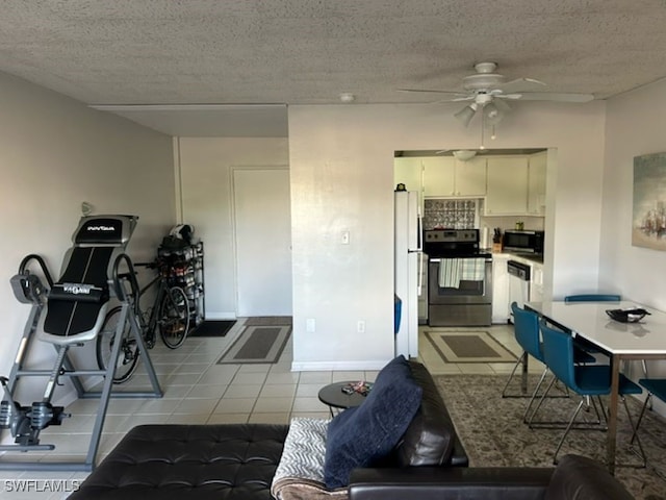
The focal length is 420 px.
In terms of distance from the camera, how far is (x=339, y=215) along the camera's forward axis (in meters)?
3.90

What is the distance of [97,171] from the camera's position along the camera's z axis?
383cm

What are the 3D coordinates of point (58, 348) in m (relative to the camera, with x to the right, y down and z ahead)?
(-1.83, 0.66, 2.83)

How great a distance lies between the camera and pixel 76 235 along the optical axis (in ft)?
9.93

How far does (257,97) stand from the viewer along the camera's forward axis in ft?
11.6

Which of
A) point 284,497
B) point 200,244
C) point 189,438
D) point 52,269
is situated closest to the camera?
point 284,497

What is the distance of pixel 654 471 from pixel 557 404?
86cm

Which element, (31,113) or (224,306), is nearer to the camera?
(31,113)

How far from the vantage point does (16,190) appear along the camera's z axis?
9.49 ft

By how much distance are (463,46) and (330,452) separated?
7.31 feet

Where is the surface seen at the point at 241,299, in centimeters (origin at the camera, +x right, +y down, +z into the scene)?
(-128, 69, 595)

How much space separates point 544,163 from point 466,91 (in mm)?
2738

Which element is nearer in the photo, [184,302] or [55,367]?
[55,367]

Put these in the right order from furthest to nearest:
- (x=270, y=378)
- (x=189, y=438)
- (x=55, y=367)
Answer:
(x=270, y=378) → (x=55, y=367) → (x=189, y=438)

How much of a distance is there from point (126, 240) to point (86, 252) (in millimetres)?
271

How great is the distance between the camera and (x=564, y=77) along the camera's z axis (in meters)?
3.04

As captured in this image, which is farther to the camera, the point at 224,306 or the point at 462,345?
the point at 224,306

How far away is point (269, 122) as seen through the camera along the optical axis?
470 cm

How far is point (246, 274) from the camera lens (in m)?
5.91

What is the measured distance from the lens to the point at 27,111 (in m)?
3.01

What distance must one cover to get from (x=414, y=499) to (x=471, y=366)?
290 cm

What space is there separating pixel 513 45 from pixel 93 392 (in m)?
4.03

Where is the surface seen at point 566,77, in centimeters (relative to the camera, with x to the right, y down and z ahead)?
(167, -123, 304)
